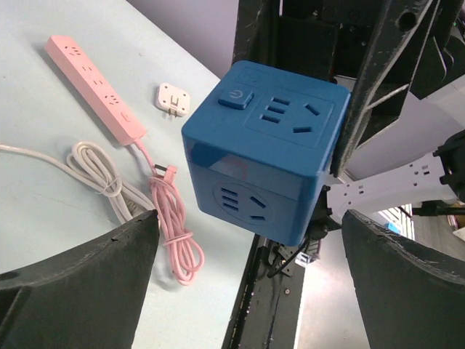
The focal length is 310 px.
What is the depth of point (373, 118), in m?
0.192
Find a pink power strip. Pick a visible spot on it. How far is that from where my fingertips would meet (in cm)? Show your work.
Where the fingertips would meet: at (249, 215), depth ≈ 14.9 cm
Pink power strip: at (70, 57), depth ≈ 49.0 cm
Ahead = object depth - fingertip depth = 49.0 - 14.9 = 34.1 cm
Right of the fingertips ≈ -28.8 cm
Down from the fingertips ≈ -20.4 cm
Distance = √(ahead² + right² + down²) = √(34.1² + (-28.8)² + (-20.4)²) = 49.1 cm
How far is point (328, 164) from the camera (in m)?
0.135
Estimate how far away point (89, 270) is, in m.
0.084
